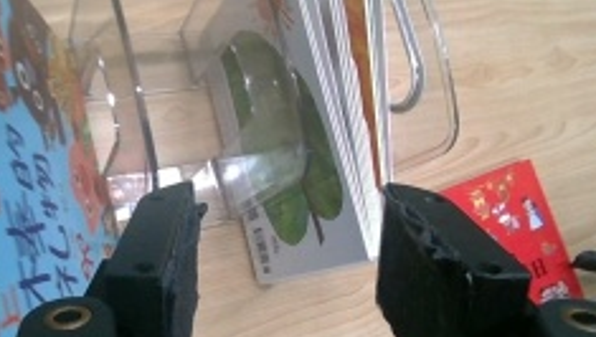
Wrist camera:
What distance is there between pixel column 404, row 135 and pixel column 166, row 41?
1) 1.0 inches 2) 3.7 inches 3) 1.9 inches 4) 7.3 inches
4)
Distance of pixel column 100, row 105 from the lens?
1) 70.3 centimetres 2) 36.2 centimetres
2)
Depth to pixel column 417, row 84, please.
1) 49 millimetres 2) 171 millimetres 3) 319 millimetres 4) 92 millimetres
3)
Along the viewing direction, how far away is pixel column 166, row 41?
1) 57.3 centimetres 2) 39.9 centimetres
2)
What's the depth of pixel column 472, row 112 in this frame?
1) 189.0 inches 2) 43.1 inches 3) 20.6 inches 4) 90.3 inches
3)
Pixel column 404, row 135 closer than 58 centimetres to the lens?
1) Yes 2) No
1)
